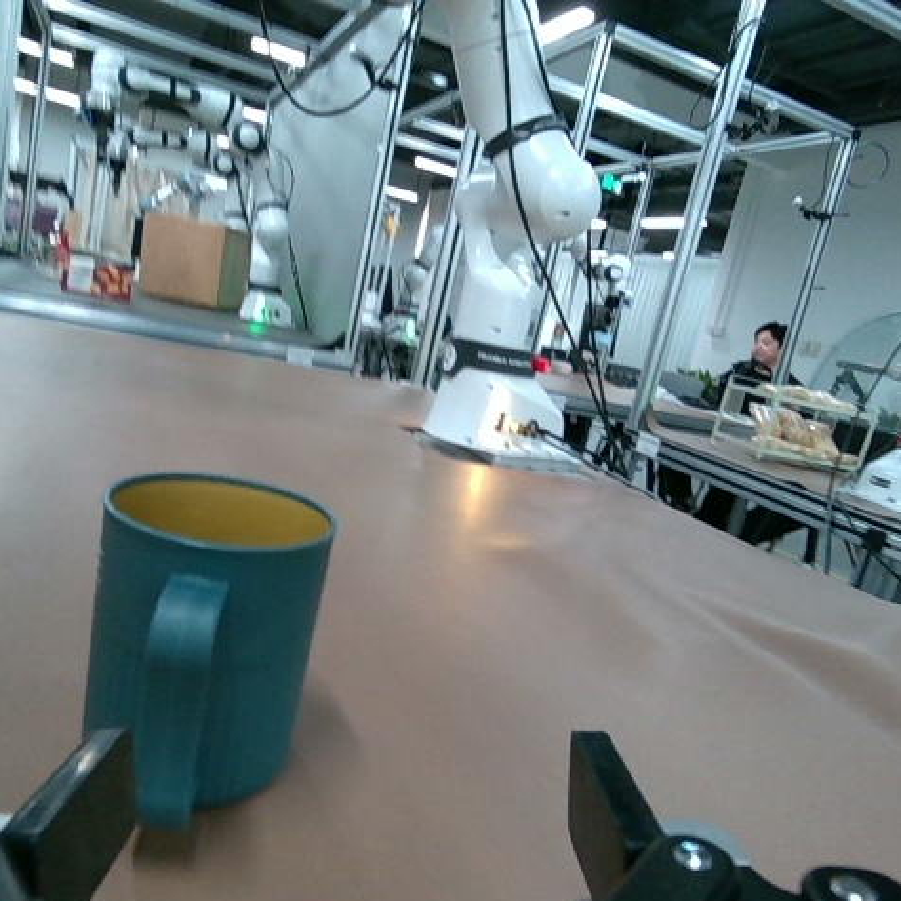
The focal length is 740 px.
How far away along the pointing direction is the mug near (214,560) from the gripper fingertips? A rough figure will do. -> roughly 65mm
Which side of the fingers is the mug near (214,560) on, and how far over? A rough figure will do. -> 47mm to the left
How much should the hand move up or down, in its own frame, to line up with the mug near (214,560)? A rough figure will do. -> 27mm up
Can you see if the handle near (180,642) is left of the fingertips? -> yep
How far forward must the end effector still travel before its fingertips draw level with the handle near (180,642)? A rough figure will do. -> roughly 45mm
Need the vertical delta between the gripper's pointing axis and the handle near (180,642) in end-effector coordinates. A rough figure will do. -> 8mm up
